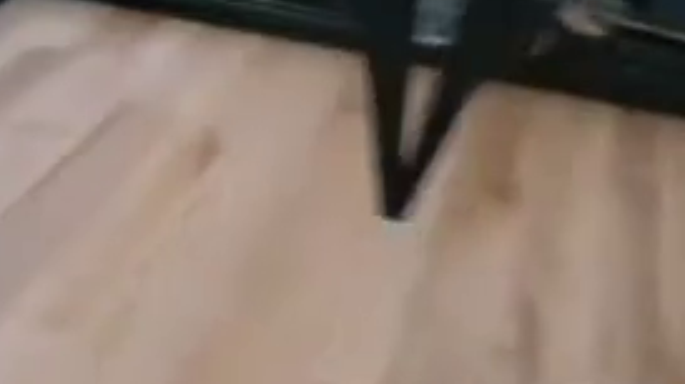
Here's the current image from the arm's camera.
- Is the spot at (111, 234) further away from the camera than the spot at (141, 360)? (yes/no)
- yes
- Does the gap between the lens and the spot at (628, 156) exceed 10 inches? (yes/no)
- yes
- In this picture, how far from the camera is the spot at (585, 320)? (in inches)
- approximately 16.3 inches
- How far away from the viewer does the spot at (460, 33) sit? (in inches)
- approximately 10.1 inches
- How far away from the viewer does the spot at (392, 322) sit? (in inches)
- approximately 16.1 inches
- How far away does the spot at (360, 262) sit from the point where this was shot? (in inches)
- approximately 17.6 inches
- Distance between the spot at (460, 33) and the spot at (585, 320) please
(in inches)
- approximately 8.5 inches
